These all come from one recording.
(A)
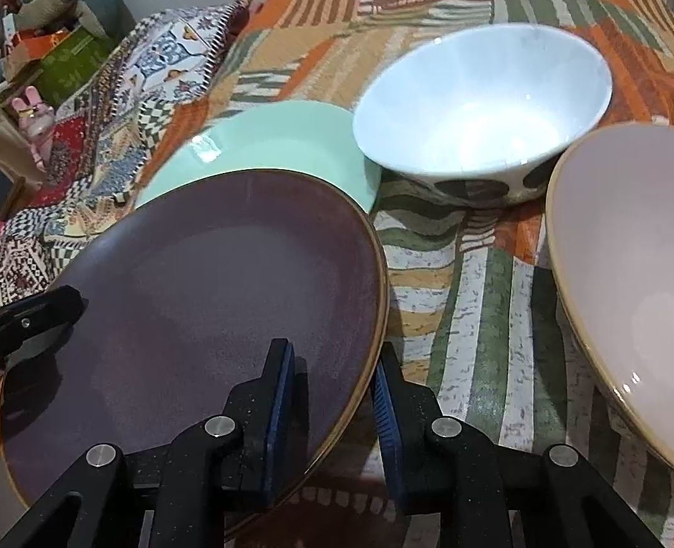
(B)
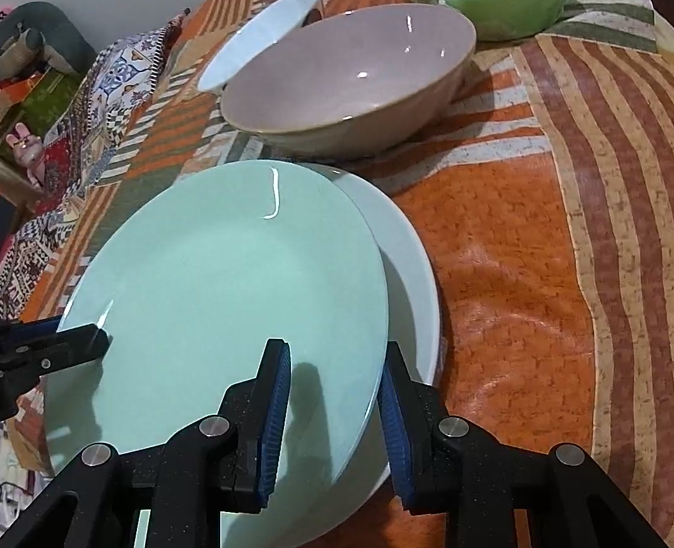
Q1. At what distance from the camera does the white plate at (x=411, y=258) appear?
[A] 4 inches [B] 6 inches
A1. B

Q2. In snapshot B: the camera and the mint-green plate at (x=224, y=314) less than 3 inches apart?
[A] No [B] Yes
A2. A

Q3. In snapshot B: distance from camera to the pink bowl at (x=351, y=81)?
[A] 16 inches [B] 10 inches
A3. B

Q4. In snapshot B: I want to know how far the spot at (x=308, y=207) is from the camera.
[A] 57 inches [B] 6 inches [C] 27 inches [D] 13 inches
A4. B

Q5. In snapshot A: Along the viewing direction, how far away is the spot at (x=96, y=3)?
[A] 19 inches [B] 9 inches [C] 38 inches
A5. C

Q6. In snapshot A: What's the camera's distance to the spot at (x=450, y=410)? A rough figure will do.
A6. 5 inches.

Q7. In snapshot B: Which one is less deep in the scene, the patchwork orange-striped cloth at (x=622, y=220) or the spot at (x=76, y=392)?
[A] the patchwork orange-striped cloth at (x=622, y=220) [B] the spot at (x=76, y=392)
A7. A

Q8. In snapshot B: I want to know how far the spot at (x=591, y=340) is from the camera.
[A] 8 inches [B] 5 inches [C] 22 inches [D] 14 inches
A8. B

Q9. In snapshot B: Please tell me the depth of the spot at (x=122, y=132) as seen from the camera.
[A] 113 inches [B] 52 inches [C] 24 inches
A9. C

